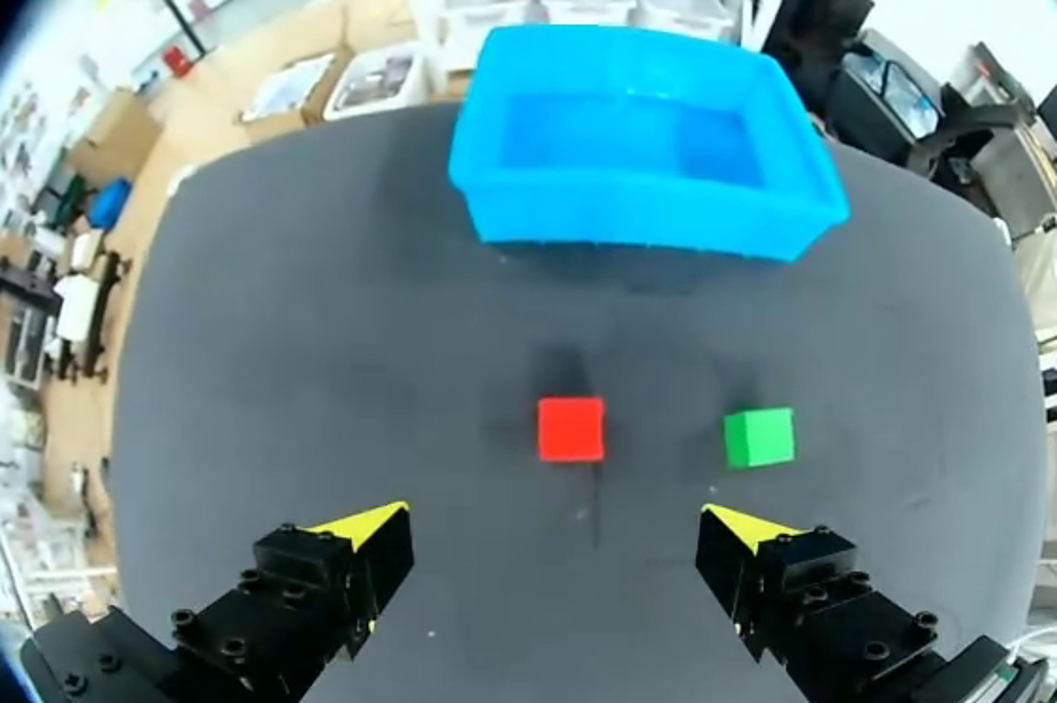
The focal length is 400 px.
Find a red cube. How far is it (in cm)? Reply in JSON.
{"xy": [570, 427], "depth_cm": 19.0}
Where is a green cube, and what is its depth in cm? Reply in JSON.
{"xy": [757, 437], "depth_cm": 18.9}
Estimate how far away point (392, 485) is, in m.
0.208
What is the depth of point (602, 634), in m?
0.190
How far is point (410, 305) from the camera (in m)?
0.234
